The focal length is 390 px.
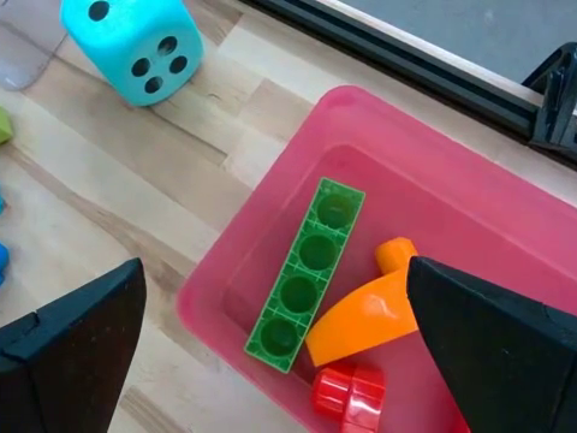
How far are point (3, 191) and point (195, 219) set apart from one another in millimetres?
185

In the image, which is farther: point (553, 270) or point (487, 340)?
point (553, 270)

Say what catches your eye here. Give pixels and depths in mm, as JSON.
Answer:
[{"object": "pink tray", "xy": [444, 191], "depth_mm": 304}]

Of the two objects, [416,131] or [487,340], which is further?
[416,131]

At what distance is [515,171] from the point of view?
0.304 meters

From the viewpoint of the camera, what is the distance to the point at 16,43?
361mm

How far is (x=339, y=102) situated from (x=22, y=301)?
298 millimetres

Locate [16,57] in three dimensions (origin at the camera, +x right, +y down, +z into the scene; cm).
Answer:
(-27.0, -15.8, 35.8)

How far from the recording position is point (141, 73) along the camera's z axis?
0.954 feet

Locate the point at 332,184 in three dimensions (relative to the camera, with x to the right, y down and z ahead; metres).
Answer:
(0.029, -0.022, 0.268)

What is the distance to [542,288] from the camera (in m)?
0.286

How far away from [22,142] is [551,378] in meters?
0.407

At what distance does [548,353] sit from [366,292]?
0.190 metres

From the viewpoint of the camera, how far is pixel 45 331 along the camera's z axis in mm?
62

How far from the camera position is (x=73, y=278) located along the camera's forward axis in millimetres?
306

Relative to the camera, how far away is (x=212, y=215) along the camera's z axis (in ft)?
1.021

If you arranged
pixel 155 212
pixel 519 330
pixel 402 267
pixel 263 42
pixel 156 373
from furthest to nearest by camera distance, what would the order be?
pixel 263 42 → pixel 155 212 → pixel 156 373 → pixel 402 267 → pixel 519 330

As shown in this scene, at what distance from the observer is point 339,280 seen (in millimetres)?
295
